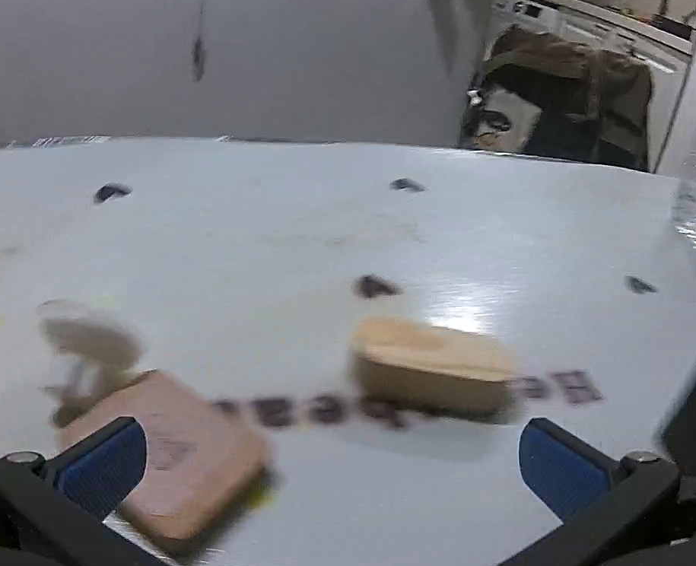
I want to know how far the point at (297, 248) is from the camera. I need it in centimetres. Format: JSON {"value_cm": 39.7}
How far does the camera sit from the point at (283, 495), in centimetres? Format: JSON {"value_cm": 23.0}
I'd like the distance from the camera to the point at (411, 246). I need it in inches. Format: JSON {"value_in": 16.7}
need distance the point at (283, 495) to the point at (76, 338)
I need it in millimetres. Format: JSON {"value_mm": 115}
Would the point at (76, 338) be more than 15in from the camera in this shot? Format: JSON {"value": false}
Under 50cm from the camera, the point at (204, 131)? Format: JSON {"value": false}
